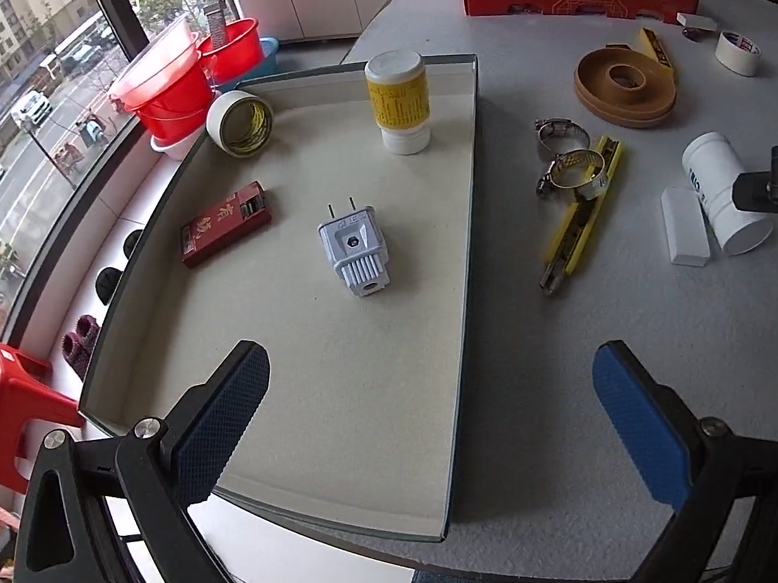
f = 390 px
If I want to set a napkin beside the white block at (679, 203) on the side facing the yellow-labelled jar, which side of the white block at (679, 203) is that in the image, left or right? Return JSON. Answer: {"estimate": "left"}
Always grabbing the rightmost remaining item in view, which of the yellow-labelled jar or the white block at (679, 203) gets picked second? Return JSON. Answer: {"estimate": "the yellow-labelled jar"}
